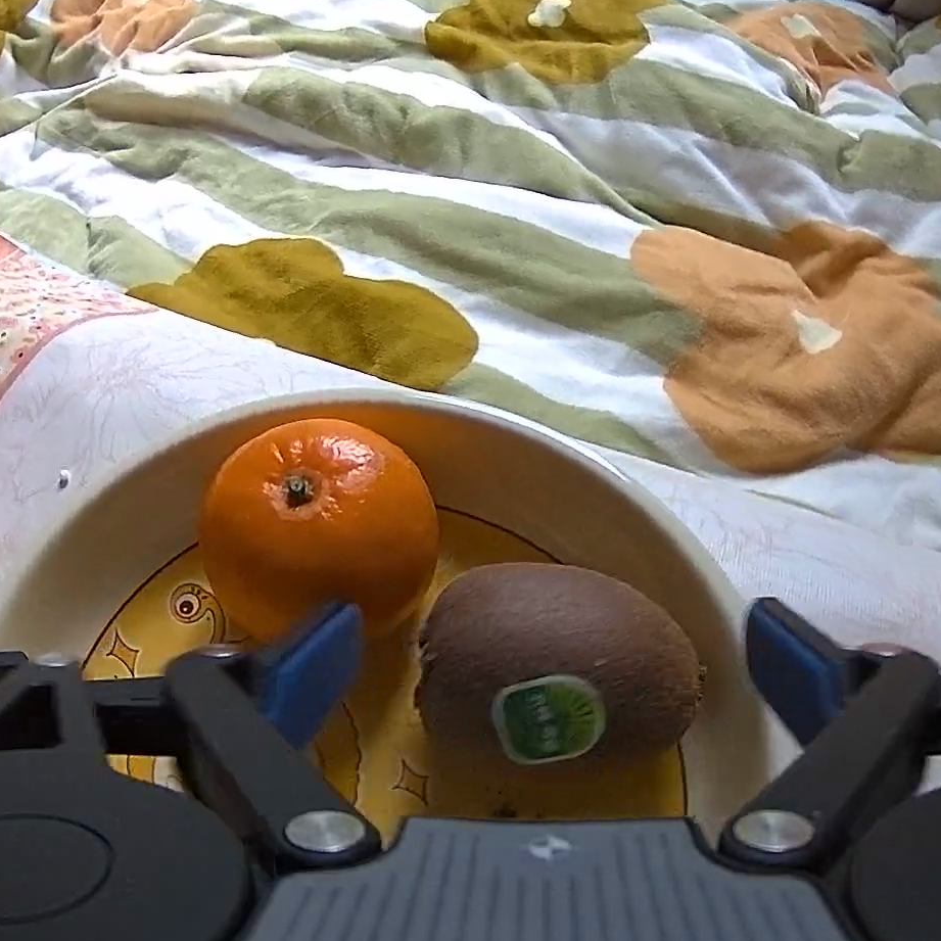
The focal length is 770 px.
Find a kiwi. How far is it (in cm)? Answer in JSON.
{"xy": [544, 661], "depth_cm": 14.5}
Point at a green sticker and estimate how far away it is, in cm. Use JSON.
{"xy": [544, 721], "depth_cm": 14.2}
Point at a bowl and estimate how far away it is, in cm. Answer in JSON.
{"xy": [515, 481], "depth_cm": 19.5}
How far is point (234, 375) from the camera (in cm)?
25.8
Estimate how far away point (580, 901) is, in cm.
4.9
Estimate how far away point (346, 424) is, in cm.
18.1
